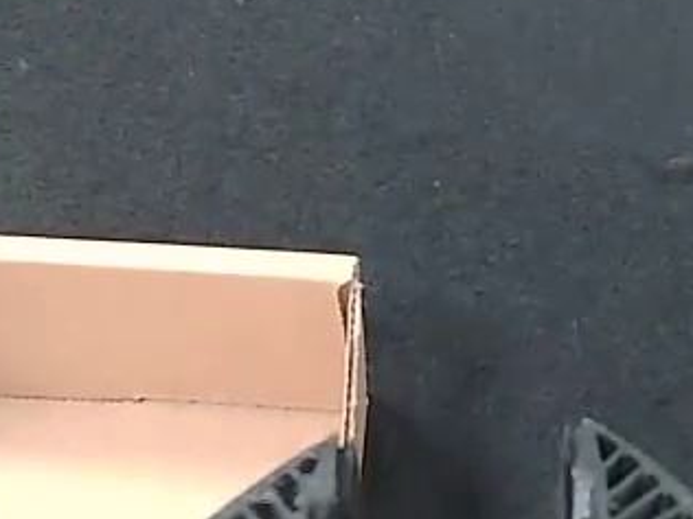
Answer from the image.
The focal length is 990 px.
Out of point [251, 355] and point [444, 104], closest to the camera is point [251, 355].
Between point [286, 152] and point [211, 410], the one more in the foreground is point [211, 410].
Of point [378, 283] and point [82, 296], nearest the camera position is point [82, 296].
As far as I can tell, the cardboard box at [53, 318] is 21 centimetres from the camera.
The camera is separated from point [158, 425] by 23 centimetres.
